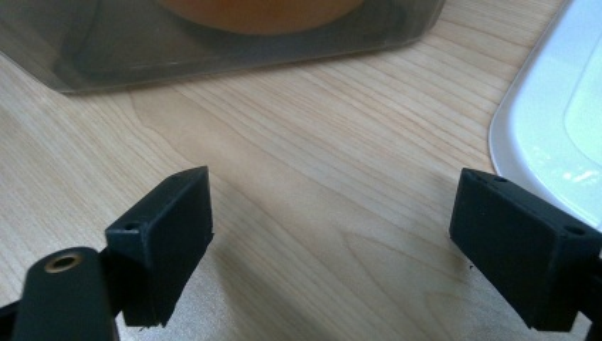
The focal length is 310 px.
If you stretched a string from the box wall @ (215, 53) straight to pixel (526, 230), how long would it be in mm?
125 mm
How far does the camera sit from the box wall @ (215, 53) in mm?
132 mm
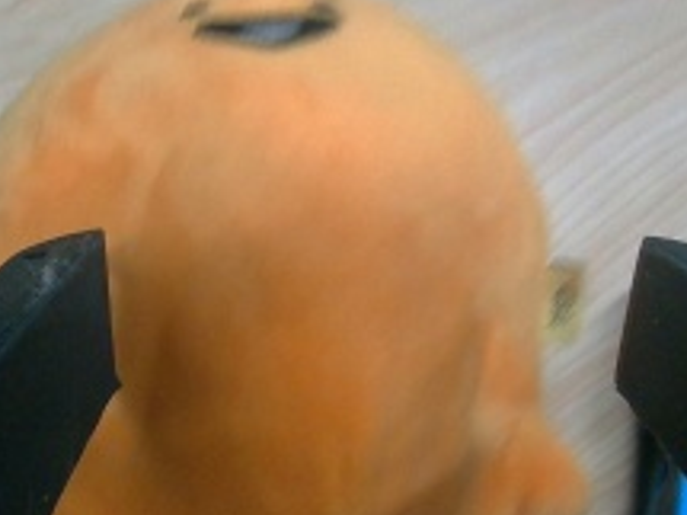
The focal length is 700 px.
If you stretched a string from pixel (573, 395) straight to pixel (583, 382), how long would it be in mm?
5 mm
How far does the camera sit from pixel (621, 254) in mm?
225 mm
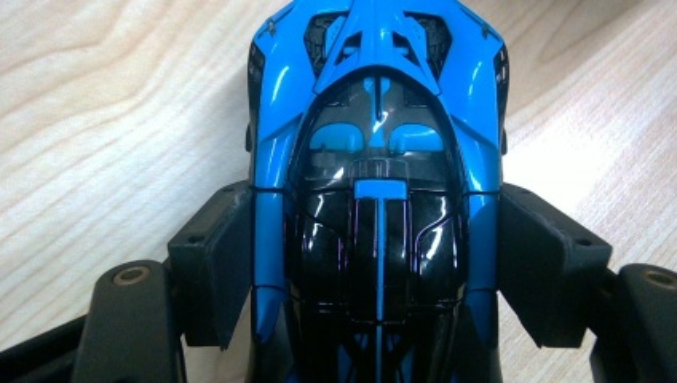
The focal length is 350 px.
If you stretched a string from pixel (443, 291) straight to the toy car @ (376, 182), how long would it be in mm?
29 mm
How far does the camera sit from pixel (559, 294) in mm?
68 mm
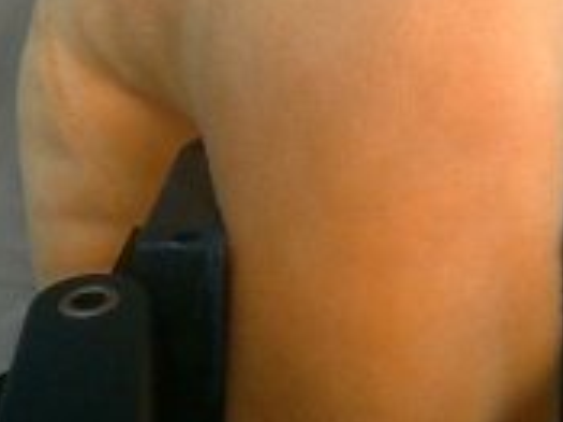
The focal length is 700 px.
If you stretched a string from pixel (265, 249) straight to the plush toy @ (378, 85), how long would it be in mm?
22 mm
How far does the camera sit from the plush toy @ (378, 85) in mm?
73 mm
